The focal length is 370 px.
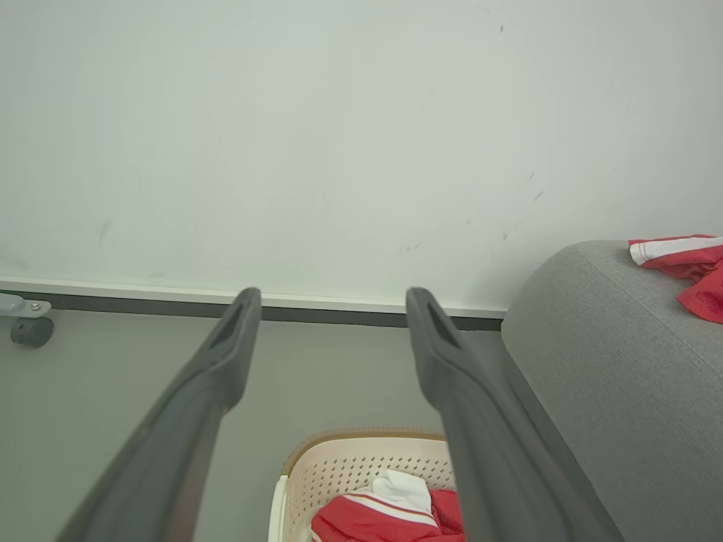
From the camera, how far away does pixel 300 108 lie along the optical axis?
0.566m

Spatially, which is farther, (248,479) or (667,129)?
(667,129)

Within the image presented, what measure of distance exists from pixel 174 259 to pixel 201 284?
71mm

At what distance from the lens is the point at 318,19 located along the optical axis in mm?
510

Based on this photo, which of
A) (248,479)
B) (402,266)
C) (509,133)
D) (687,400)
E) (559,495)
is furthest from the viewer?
(402,266)

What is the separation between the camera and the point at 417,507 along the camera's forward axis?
1.502ft

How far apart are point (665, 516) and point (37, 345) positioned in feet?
3.104

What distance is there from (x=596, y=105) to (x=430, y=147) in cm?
29.0

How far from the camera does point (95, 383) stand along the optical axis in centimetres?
56.7

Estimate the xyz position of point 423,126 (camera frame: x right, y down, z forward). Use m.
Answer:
(0.102, -0.236, 0.614)

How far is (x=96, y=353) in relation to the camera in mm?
615

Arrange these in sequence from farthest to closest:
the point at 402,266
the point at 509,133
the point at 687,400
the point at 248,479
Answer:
1. the point at 402,266
2. the point at 509,133
3. the point at 248,479
4. the point at 687,400

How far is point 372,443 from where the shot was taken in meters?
0.451

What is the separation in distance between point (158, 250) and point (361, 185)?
15.40 inches

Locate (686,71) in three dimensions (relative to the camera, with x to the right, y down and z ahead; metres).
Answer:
(0.549, -0.338, 0.635)

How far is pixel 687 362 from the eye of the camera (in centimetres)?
43.1

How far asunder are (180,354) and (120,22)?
1.748ft

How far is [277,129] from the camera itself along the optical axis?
57.6 cm

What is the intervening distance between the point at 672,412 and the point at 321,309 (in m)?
0.575

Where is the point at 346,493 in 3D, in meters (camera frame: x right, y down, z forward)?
(-0.020, 0.305, 0.481)

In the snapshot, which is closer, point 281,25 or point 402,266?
point 281,25

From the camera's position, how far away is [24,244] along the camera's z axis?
590mm

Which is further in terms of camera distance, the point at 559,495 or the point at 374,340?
the point at 374,340
